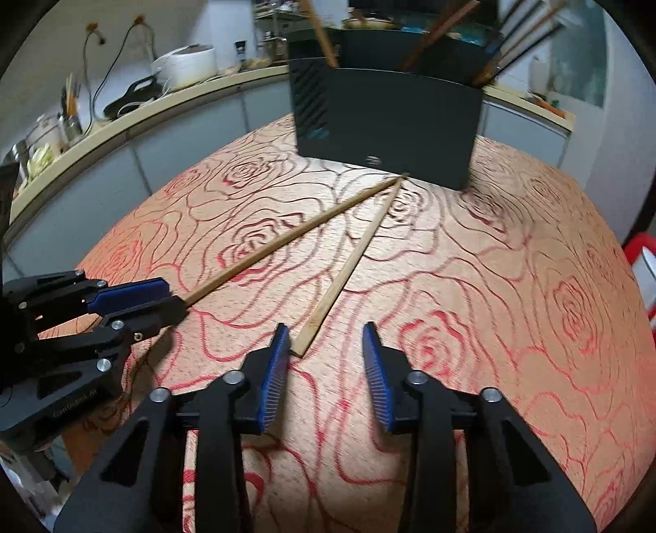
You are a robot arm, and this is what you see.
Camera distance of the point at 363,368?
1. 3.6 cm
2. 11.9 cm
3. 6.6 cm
2
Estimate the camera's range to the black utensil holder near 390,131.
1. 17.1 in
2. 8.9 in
2
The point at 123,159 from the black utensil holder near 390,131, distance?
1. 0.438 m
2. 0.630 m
2
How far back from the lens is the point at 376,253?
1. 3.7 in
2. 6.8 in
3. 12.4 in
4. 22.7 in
2
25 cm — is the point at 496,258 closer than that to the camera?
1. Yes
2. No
1
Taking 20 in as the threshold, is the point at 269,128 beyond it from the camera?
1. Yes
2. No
2
